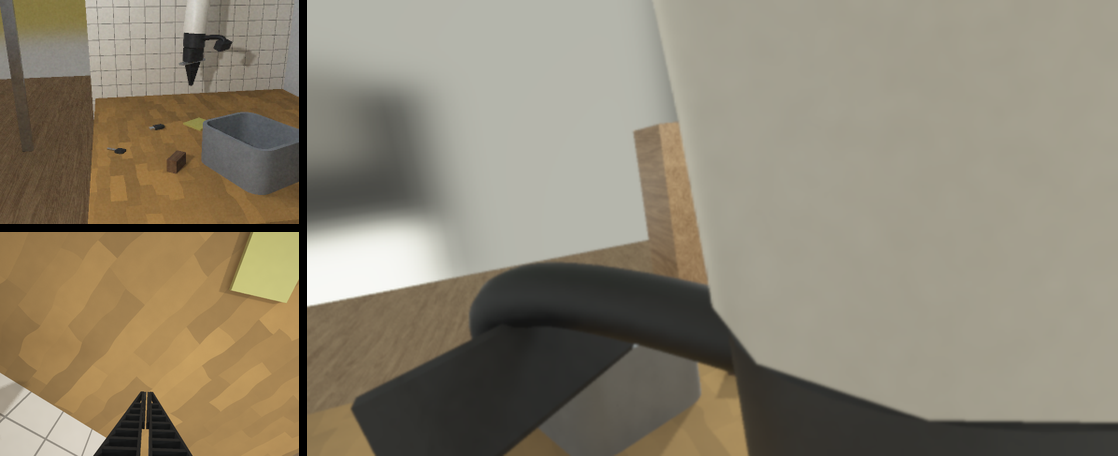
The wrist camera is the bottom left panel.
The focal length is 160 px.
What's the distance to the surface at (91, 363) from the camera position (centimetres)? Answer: Approximately 20.3 centimetres.
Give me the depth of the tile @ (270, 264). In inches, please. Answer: Maybe 6.2 inches.
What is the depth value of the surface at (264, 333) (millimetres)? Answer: Close to 188 millimetres.
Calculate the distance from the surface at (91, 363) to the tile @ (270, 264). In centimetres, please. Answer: Roughly 21.6 centimetres in a straight line.
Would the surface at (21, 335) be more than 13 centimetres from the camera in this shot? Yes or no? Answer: yes
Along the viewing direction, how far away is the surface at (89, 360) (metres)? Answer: About 0.201 metres.
